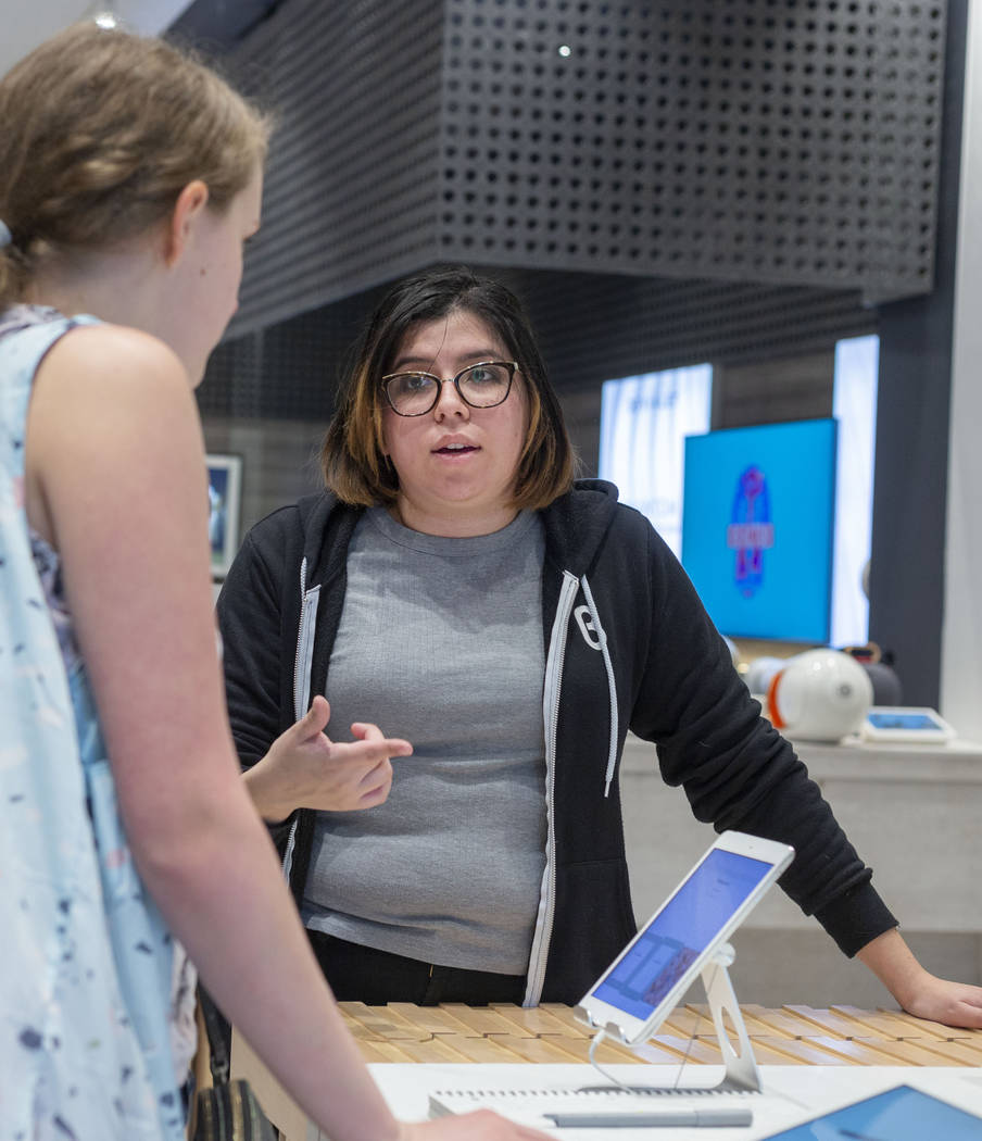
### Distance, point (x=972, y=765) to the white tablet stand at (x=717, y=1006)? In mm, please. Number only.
1815

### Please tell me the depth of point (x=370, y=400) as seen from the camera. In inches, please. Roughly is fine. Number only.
94

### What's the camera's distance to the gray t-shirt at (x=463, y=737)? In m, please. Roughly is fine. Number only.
2.25

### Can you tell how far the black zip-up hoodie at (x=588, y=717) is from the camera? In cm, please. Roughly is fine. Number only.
225

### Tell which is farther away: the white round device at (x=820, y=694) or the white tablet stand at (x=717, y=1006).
white round device

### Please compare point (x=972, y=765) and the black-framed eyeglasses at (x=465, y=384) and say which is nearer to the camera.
black-framed eyeglasses at (x=465, y=384)

